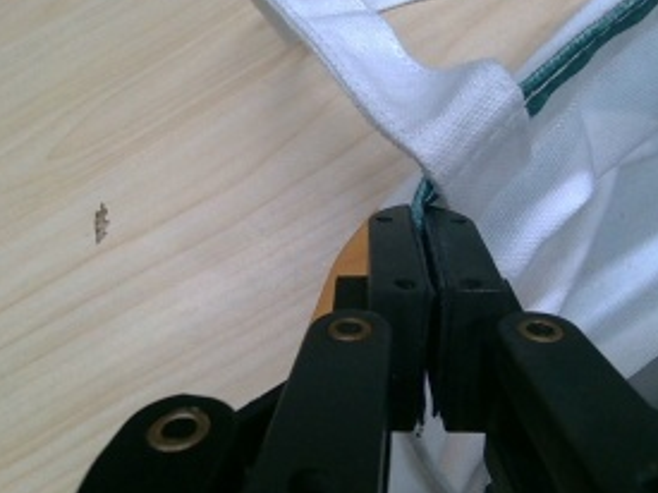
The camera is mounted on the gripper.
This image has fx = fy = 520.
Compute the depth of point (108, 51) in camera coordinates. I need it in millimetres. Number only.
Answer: 236
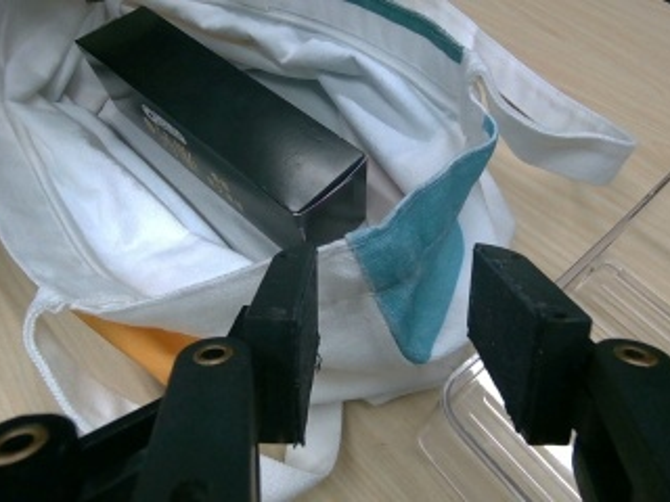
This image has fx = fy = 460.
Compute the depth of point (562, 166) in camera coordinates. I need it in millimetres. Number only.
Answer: 203
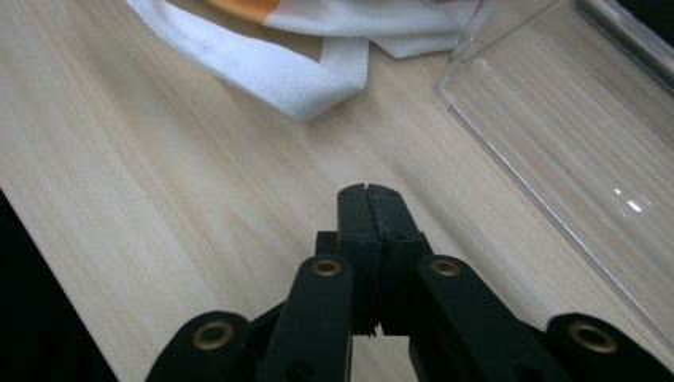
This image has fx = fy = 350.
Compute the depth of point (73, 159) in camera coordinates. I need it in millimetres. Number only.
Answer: 148
